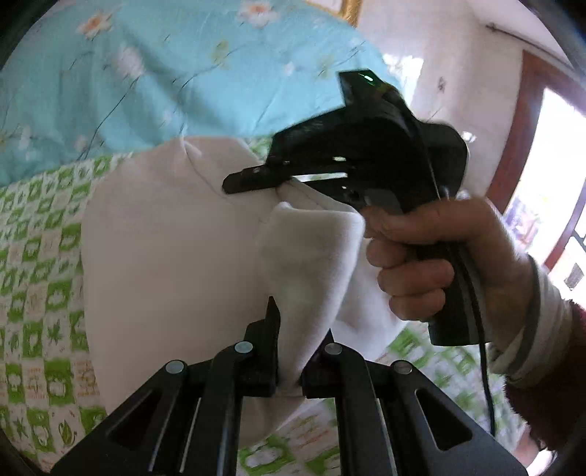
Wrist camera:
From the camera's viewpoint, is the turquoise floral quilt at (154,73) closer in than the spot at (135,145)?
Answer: Yes.
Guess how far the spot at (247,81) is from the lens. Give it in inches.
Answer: 14.6 in.
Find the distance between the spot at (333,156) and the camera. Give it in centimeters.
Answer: 12.3 cm.
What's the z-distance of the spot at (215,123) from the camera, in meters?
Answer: 0.386 m.
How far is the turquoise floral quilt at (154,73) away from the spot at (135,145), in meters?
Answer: 0.142 m.
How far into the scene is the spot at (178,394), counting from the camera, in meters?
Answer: 0.053 m.
